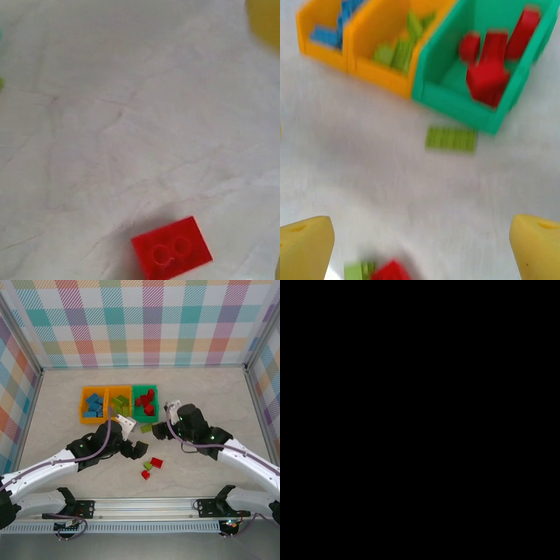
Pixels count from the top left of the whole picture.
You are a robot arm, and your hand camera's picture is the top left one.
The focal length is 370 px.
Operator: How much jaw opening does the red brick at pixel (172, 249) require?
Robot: 3.1 centimetres
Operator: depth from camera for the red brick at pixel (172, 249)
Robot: 24.2 centimetres
